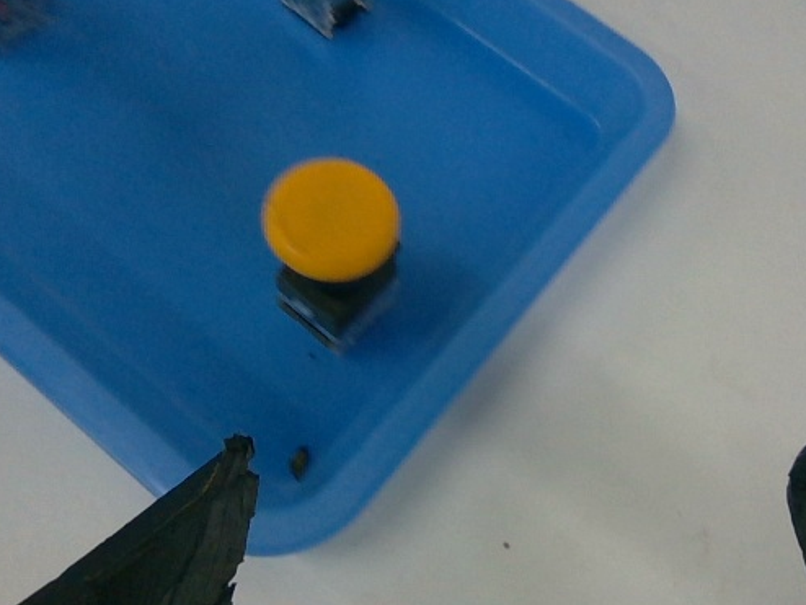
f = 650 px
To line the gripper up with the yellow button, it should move 4.9 cm to the left and 0.4 cm up.
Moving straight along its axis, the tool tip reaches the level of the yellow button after 10.1 cm.
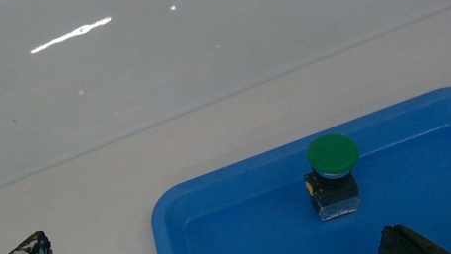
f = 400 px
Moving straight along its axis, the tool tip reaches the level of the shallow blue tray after 19.3 cm.
